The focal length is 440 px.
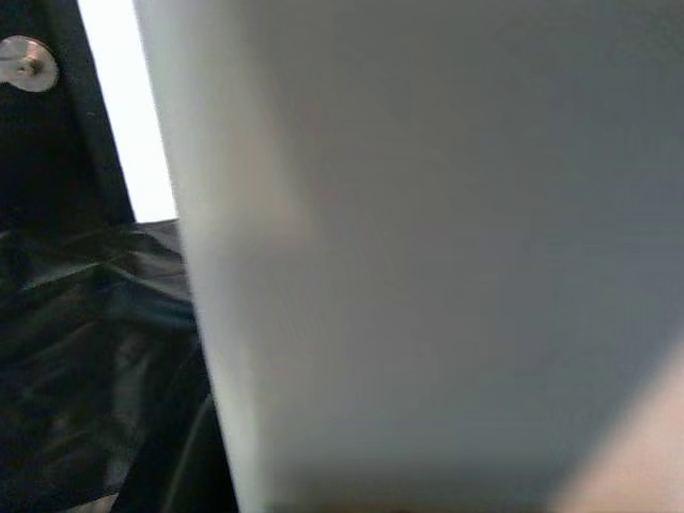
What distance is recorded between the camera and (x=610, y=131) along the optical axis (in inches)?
1.77

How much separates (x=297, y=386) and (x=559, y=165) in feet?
0.140

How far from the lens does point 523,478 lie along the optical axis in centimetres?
6.1

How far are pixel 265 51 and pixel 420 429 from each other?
0.052m

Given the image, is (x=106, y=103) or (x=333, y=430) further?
(x=106, y=103)

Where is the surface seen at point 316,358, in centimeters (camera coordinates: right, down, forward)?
(-0.4, 1.4, 5.8)

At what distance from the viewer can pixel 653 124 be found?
44mm

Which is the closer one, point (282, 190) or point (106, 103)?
point (282, 190)

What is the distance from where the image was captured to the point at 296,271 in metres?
0.054

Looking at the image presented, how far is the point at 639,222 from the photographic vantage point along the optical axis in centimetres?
4.8

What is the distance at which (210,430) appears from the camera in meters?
0.063

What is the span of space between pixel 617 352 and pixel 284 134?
0.048 metres

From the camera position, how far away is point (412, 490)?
0.065 m

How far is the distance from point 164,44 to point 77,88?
1.607 ft

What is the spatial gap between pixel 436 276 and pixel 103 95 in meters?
0.498

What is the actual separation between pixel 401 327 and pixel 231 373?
0.083ft

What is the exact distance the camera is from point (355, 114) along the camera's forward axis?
0.156ft

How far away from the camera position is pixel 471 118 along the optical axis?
0.046 m

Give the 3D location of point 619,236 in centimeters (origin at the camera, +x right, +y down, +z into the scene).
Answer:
(3.1, -0.2, 4.9)

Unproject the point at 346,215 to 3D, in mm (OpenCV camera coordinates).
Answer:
(0, -5, 51)
